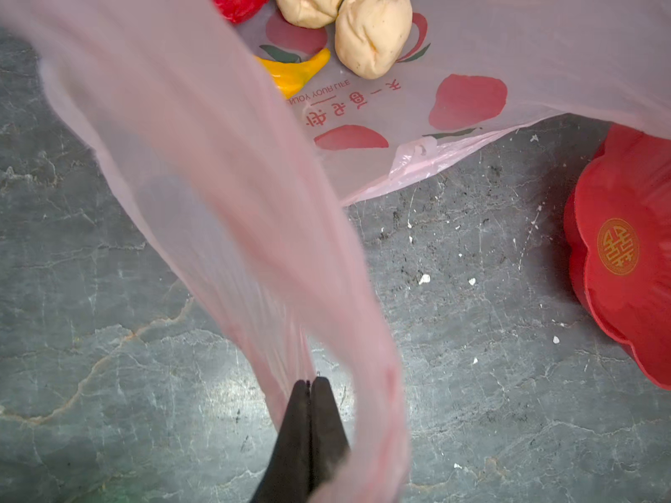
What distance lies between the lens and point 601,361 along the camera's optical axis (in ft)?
1.10

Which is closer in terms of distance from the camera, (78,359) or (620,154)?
(78,359)

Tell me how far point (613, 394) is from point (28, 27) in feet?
2.11

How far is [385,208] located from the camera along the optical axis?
27.6 centimetres

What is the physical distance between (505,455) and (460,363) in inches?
3.75

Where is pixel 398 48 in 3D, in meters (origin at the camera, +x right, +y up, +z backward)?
(0.051, 0.158, -0.232)

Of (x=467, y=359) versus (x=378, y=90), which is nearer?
(x=378, y=90)

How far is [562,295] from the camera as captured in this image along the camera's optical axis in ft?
1.07

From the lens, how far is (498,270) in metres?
0.31

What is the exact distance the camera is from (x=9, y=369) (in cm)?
19.2

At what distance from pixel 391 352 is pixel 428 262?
88 mm

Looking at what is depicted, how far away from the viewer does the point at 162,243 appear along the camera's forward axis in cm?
21.4

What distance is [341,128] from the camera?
0.23 m

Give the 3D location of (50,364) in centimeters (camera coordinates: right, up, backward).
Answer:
(-21.7, -8.0, -19.9)

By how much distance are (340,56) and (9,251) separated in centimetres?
30.3

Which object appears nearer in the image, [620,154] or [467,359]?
[467,359]

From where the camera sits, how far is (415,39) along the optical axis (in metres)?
0.26

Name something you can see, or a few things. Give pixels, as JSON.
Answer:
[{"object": "bag", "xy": [214, 183]}]
